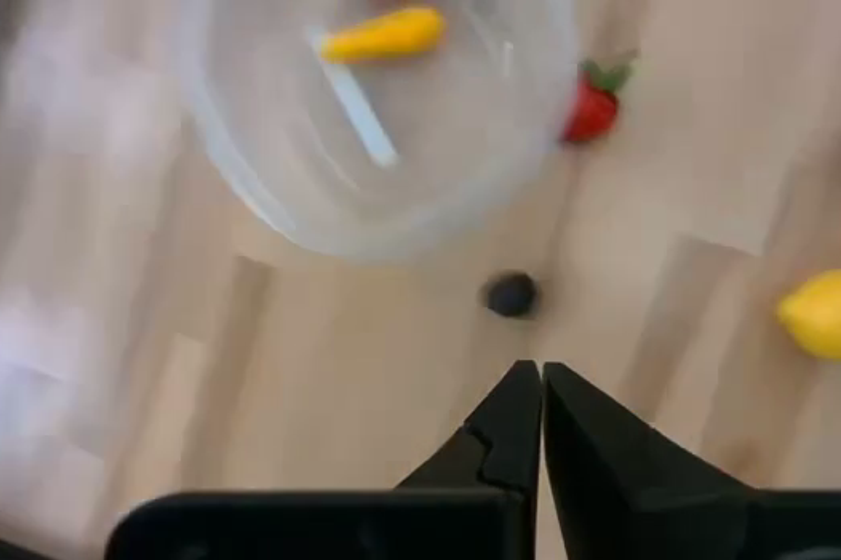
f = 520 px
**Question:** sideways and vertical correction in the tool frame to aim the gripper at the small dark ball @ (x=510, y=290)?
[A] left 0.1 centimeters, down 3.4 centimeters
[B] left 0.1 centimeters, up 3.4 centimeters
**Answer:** A

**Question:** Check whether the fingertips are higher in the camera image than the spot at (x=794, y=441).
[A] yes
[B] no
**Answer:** A

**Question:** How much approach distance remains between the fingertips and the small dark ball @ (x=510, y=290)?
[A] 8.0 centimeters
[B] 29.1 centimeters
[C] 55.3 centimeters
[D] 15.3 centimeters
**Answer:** D

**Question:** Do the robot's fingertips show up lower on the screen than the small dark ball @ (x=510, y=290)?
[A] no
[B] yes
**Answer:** B

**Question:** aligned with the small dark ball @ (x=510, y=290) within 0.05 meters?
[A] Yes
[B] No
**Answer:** A

